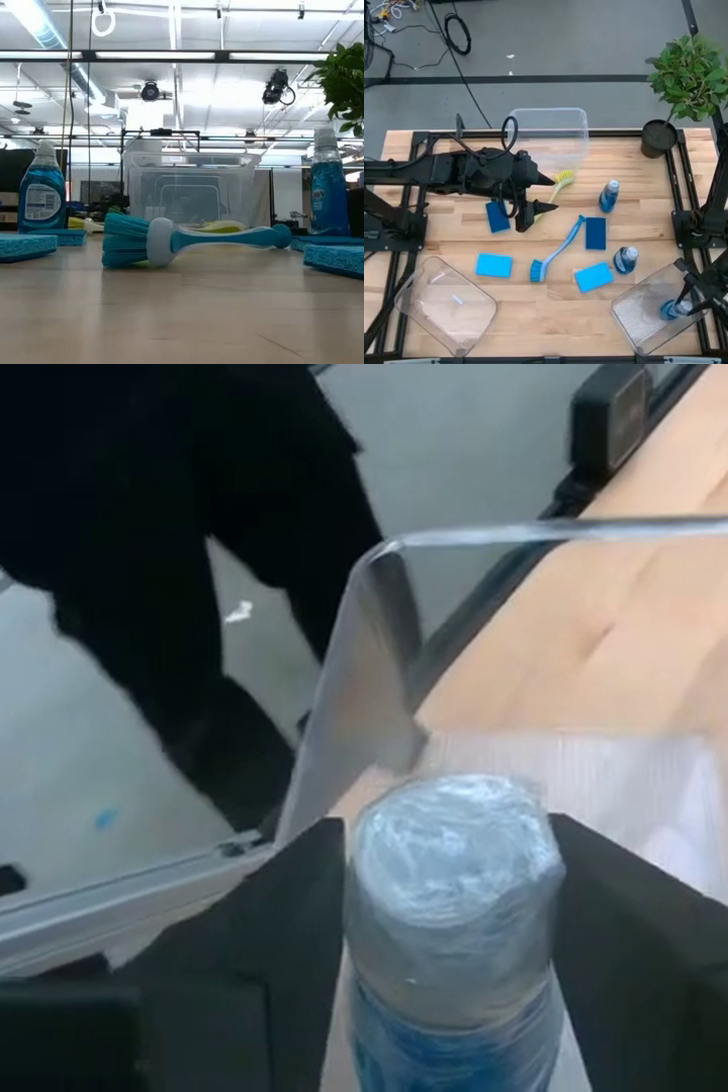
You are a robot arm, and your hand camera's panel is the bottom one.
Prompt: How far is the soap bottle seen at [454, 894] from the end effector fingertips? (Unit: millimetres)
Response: 25 millimetres

